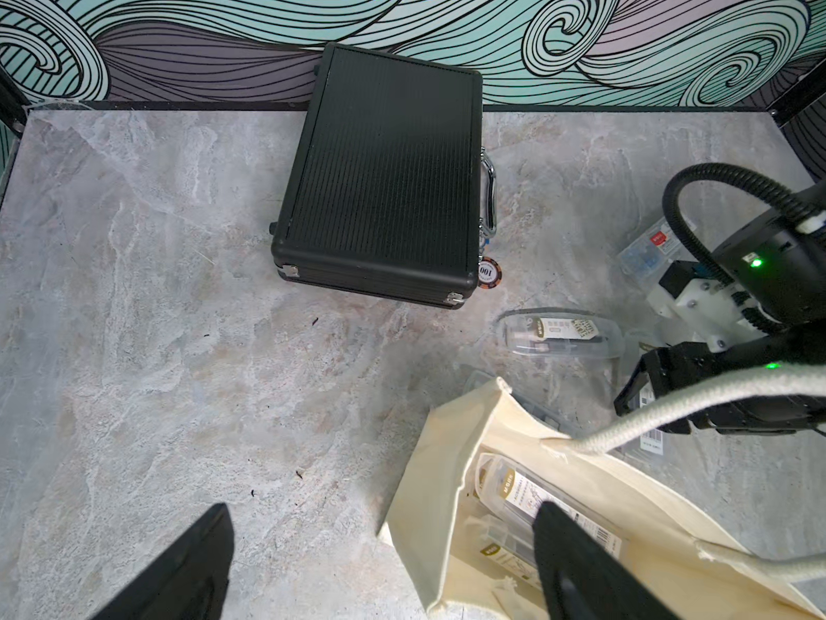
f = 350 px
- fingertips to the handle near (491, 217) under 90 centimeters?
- yep
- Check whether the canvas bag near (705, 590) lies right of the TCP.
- yep
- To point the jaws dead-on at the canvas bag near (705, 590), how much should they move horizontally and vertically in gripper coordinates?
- It's 231 millimeters right and 187 millimeters down.
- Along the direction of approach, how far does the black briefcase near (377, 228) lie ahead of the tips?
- Roughly 292 millimeters ahead of the tips.
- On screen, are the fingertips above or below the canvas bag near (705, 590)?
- The fingertips appear above the canvas bag near (705, 590) in the photo.
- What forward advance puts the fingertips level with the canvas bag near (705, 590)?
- 76 millimeters.
